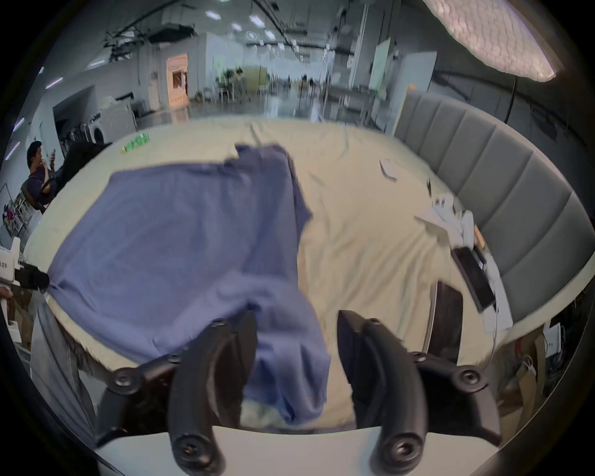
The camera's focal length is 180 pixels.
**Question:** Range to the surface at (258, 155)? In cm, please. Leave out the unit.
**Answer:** 37.9

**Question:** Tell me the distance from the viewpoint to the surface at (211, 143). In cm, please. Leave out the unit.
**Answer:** 51.1

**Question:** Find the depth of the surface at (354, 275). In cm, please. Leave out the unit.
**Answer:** 24.4

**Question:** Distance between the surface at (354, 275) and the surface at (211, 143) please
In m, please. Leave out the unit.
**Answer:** 0.606

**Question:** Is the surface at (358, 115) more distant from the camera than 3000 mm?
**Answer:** Yes

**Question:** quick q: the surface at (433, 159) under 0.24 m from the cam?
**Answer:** No

